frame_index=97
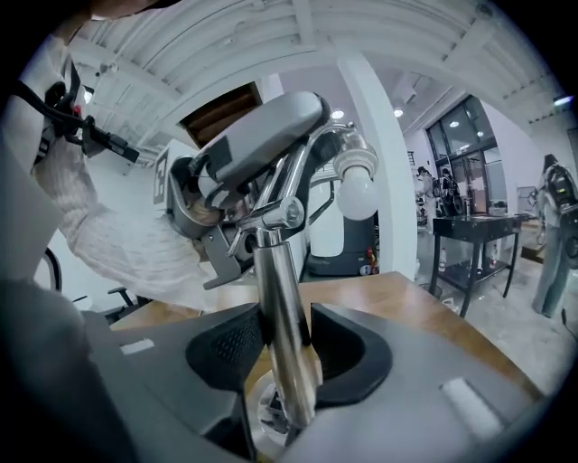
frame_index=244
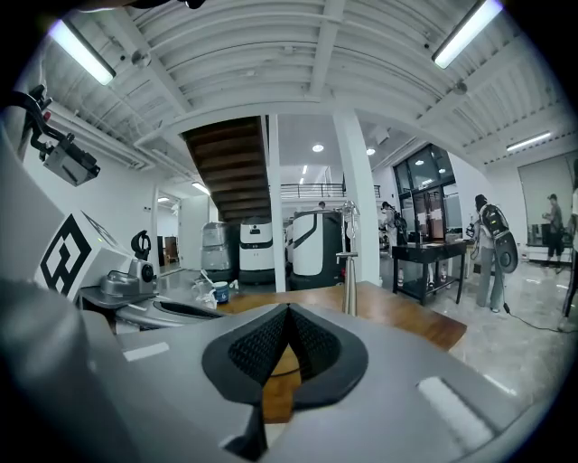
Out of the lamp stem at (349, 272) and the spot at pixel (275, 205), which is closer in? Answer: The lamp stem at (349, 272)
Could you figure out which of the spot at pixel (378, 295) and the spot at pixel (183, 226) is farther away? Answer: The spot at pixel (183, 226)
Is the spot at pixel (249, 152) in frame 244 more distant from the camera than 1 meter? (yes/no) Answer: Yes
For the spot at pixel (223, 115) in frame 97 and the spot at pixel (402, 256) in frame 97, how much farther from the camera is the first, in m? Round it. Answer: 0.6 meters
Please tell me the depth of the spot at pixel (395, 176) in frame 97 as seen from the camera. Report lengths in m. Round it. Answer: 0.7 meters
